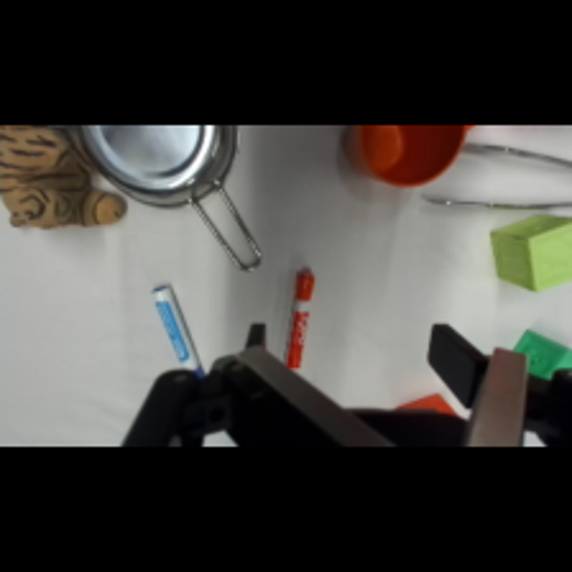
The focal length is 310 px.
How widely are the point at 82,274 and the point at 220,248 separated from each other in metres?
0.141

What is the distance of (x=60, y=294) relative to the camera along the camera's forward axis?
315 mm

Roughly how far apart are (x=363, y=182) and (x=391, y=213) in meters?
0.043

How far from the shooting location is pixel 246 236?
12.21 inches

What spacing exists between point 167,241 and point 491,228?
339 millimetres

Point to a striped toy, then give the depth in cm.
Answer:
(44, 185), 22.9 cm

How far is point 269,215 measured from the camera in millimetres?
309

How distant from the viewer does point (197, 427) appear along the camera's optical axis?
9.9 centimetres

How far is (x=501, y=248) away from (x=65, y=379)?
0.491 metres

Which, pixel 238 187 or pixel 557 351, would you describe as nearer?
pixel 238 187

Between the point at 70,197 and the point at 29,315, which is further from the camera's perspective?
the point at 29,315

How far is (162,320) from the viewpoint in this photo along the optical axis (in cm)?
33.1

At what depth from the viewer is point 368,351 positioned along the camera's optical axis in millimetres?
361

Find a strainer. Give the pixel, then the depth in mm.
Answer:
(159, 159), 237 mm

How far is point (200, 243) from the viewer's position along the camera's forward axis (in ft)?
1.024

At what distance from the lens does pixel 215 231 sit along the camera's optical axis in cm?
30.5

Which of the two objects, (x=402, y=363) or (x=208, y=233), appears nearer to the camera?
(x=208, y=233)

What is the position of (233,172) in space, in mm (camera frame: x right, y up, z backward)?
(-51, 113, -295)

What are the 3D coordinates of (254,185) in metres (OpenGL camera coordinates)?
(-0.032, 0.102, -0.300)
